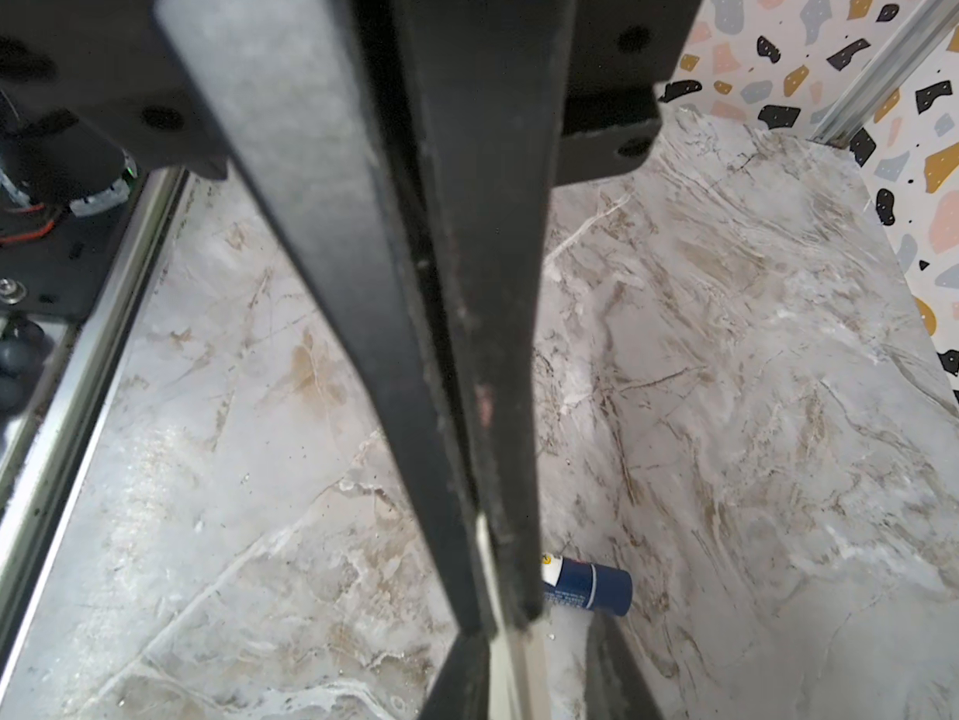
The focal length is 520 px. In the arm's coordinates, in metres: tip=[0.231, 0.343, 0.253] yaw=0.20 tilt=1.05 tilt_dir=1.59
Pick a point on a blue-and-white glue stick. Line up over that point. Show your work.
Blue-and-white glue stick: at (579, 584)
Where the gripper would land: (406, 676)
Offset right in the image ≈ 0.093 m
Offset up in the image ≈ 0.043 m
Image right, in the arm's axes = (cos(yaw), sin(yaw)) = (cos(0.20), sin(0.20)) = (0.980, 0.199)
Image up, in the arm's axes = (-sin(yaw), cos(yaw)) = (-0.199, 0.980)
Move = offset right · image right + offset up · image up = 0.093 · (0.980, 0.199) + 0.043 · (-0.199, 0.980) = (0.083, 0.061) m
Goal = tip + move = (0.231, 0.343) + (0.083, 0.061) = (0.314, 0.404) m
Length of the move = √(0.083² + 0.061²) = 0.103 m
Lined up before the move (within 0.02 m)? 0.103 ≥ 0.02, so no
